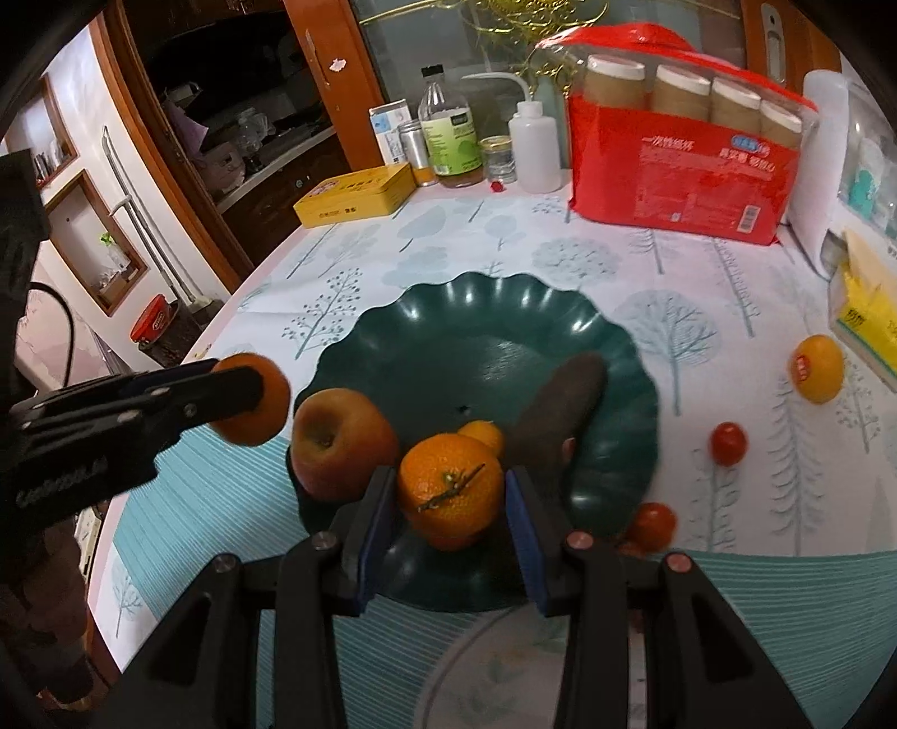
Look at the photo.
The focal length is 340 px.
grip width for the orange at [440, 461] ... 39 millimetres.
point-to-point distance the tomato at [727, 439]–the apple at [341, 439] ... 225 millimetres.
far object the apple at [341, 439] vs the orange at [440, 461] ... The apple.
